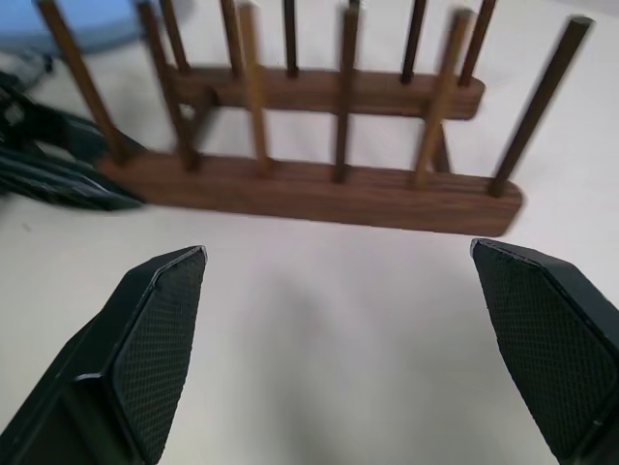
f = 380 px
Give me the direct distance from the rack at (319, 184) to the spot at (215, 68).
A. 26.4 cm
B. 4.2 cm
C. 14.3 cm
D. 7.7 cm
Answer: C.
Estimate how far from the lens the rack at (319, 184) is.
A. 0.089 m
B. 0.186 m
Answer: B.
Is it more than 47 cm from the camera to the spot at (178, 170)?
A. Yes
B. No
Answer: B.
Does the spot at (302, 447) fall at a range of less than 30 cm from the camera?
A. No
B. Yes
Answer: B.
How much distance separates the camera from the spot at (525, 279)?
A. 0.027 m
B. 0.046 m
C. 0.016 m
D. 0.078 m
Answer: D.
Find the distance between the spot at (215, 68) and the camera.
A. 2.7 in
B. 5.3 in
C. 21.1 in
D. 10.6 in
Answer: D.
